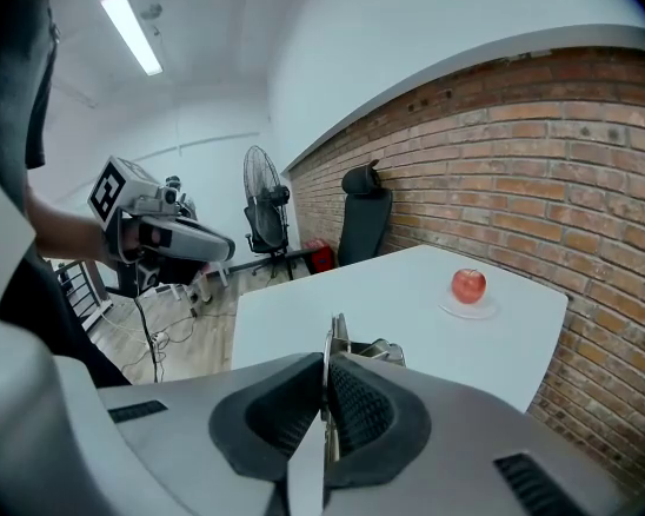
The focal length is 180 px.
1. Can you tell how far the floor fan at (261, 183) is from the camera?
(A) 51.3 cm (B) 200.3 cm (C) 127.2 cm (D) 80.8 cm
(C) 127.2 cm
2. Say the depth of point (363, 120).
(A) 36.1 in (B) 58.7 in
(A) 36.1 in
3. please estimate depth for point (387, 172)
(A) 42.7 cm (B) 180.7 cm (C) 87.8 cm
(C) 87.8 cm
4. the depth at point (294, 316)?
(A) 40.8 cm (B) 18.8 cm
(A) 40.8 cm
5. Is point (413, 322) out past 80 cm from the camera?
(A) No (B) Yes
(A) No
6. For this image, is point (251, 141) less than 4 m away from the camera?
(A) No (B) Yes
(B) Yes
